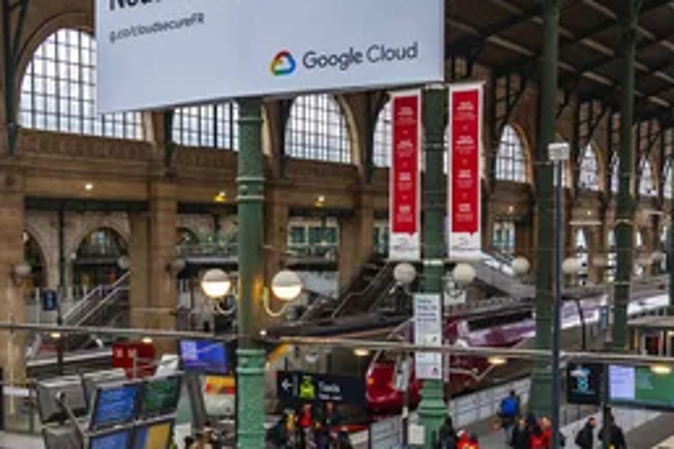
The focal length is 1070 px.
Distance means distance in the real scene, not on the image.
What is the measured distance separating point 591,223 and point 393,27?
68.6 m

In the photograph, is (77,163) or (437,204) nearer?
(437,204)

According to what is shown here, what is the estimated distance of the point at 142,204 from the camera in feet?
129

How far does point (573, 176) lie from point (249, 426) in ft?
188

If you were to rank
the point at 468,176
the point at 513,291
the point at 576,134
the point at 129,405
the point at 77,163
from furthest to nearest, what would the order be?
1. the point at 576,134
2. the point at 513,291
3. the point at 77,163
4. the point at 468,176
5. the point at 129,405

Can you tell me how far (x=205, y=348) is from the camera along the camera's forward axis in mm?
23610

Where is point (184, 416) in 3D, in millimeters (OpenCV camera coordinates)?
(-4079, 5145, 28145)

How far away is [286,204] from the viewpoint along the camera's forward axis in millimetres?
46292

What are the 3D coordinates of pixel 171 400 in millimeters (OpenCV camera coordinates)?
(-2131, 2271, 13531)

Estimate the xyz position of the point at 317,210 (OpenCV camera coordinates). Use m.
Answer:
(-0.97, -0.63, 49.96)

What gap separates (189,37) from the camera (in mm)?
13546

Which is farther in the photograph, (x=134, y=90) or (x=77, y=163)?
(x=77, y=163)

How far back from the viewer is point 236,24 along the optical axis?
43.1 ft

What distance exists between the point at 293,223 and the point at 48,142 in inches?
987

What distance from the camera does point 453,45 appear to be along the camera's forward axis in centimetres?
5129

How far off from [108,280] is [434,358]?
3619cm

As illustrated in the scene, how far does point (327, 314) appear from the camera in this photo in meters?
46.4

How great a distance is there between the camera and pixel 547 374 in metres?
25.7

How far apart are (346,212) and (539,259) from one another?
76.1 feet

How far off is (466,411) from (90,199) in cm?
1474

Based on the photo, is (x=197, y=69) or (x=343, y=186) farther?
(x=343, y=186)

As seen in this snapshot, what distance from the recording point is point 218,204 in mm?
44633

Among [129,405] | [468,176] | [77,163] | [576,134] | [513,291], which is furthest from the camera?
[576,134]
